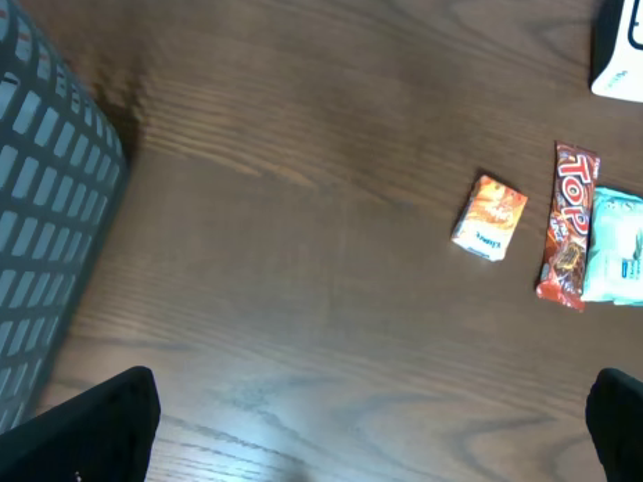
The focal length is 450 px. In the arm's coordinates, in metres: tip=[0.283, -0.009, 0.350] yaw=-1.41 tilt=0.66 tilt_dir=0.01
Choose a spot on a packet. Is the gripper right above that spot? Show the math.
Packet: at (622, 281)
Going straight down, the gripper lands at: (325, 336)
Gap right in the image ≈ 0.294 m
Gap up in the image ≈ 0.057 m
Image right, in the arm's axes = (cos(yaw), sin(yaw)) = (cos(-1.41), sin(-1.41)) = (0.160, -0.987)
Image up, in the arm's axes = (-sin(yaw), cos(yaw)) = (0.987, 0.160)
Move = gap right × image right + gap up × image up = 0.294 × (0.160, -0.987) + 0.057 × (0.987, 0.160) = (0.103, -0.281) m
Goal = tip + move = (0.283, -0.009) + (0.103, -0.281) = (0.386, -0.290) m
Distance to move = √(0.103² + (-0.281)²) = 0.299 m
Lined up (within 0.02 m)? 0.299 ≥ 0.02, so no
